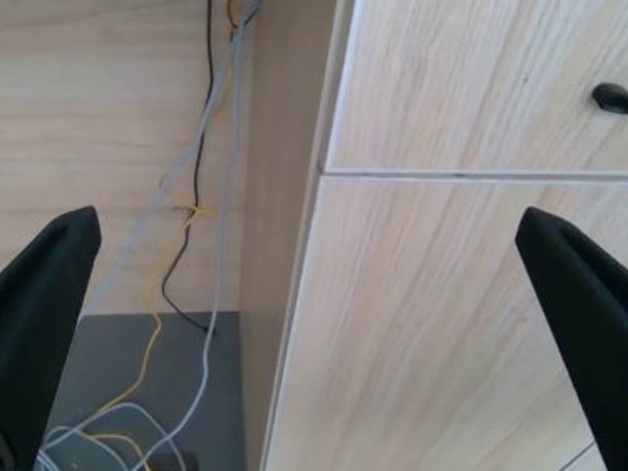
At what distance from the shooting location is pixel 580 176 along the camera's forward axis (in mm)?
400

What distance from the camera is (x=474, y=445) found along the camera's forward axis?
72.6cm

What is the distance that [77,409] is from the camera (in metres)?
1.007

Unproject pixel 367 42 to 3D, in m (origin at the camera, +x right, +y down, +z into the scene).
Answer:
(0.028, -0.104, 0.305)

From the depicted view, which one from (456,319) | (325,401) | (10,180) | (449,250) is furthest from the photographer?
(10,180)

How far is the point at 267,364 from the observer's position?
0.625 m

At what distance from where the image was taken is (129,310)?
1.158 m

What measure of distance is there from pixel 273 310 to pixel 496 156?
0.952ft

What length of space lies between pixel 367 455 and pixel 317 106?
0.517 metres

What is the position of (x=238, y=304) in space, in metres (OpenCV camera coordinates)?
(-0.163, 0.151, 1.157)

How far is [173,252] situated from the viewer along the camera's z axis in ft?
3.413

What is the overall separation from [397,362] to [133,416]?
0.649m

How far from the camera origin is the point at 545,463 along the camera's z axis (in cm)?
80.7

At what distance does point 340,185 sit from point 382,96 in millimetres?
73

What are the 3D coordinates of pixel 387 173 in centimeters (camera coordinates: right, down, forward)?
(4.8, -4.0, 37.8)

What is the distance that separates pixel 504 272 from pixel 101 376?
857mm

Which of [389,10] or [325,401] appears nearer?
[389,10]

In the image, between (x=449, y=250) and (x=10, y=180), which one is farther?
(x=10, y=180)

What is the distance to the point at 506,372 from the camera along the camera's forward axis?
2.005 feet

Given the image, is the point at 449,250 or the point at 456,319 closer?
the point at 449,250

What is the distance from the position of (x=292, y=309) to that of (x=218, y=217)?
1.732ft

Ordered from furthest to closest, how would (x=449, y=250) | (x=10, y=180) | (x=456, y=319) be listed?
(x=10, y=180)
(x=456, y=319)
(x=449, y=250)

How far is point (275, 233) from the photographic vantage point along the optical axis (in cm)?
54.7
